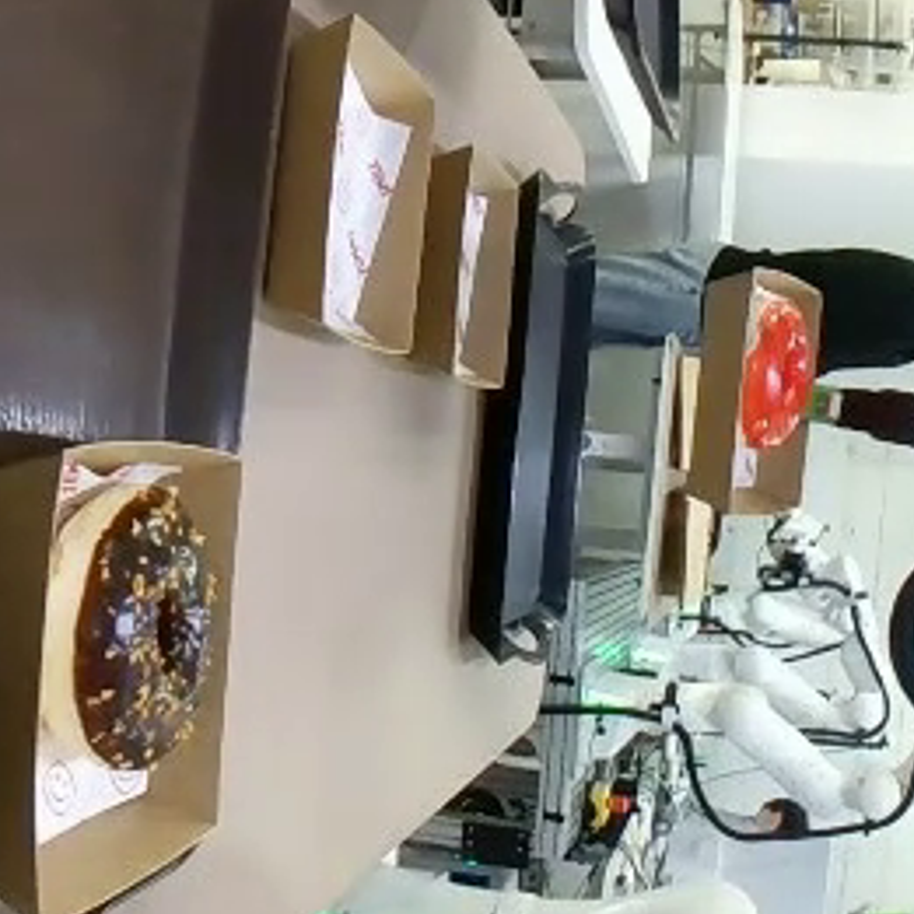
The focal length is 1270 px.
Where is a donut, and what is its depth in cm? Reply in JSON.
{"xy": [131, 572], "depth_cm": 38.7}
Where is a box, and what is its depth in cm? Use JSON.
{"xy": [61, 877], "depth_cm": 36.2}
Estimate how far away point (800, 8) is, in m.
4.564
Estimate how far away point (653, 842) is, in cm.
301.3
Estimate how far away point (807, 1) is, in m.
4.508
